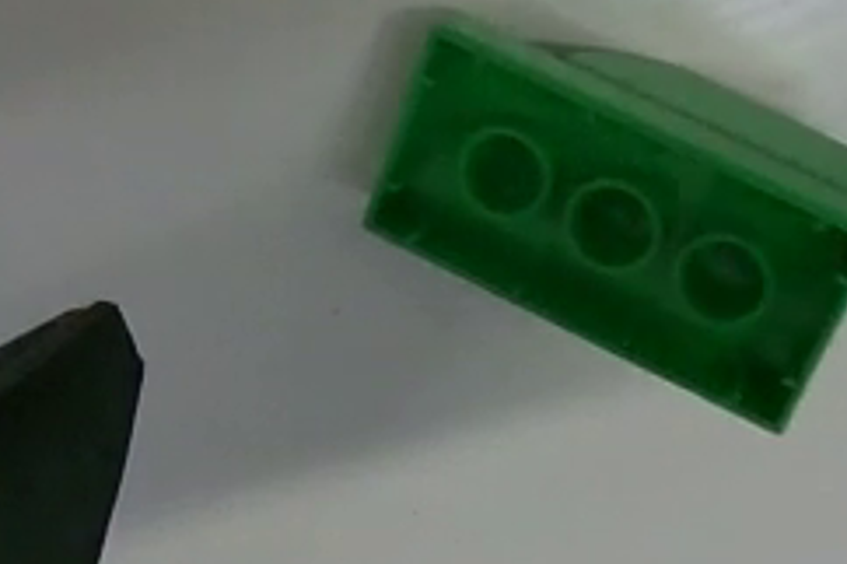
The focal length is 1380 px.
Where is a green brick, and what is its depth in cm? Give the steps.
Pixel: (610, 190)
Opposite edges: (409, 92), (846, 306)
Size in the image = √((846 − 409)² + (306 − 92)²) = 487 px
True size ≈ 6.3 cm
Depth = focal length × true size / size in the image = 1380 × 6.3 / 487 = 17.9 cm
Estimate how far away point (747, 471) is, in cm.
23.8
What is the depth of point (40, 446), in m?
0.125
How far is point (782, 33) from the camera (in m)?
0.199
